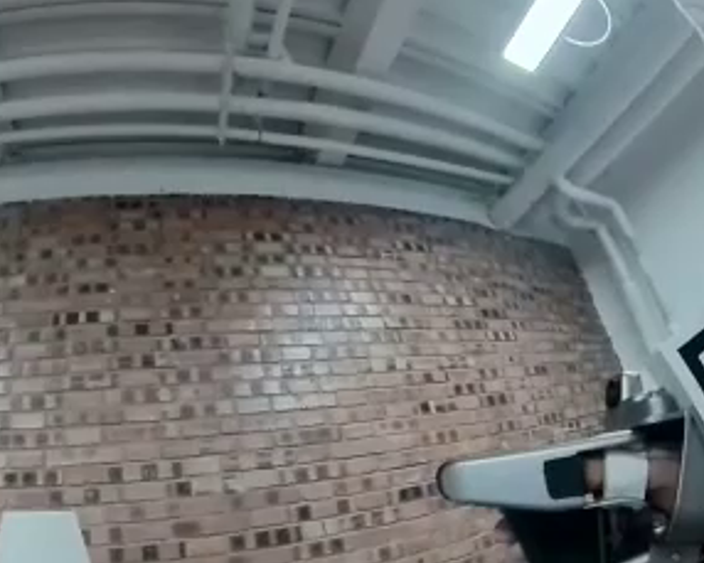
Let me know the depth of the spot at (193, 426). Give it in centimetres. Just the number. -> 99.9
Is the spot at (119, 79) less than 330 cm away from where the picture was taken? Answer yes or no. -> yes
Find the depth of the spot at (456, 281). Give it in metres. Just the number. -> 1.993
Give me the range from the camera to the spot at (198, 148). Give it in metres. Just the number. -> 1.777
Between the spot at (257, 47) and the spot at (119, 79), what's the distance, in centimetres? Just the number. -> 65.4
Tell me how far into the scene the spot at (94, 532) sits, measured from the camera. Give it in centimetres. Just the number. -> 68.2
